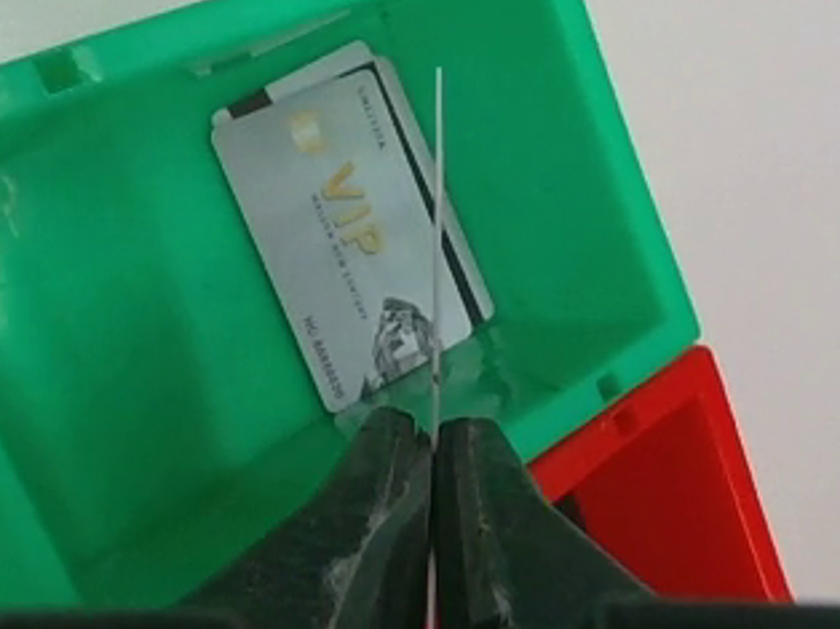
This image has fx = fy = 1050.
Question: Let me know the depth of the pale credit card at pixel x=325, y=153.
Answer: about 29.3 cm

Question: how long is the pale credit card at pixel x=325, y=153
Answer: about 9.0 cm

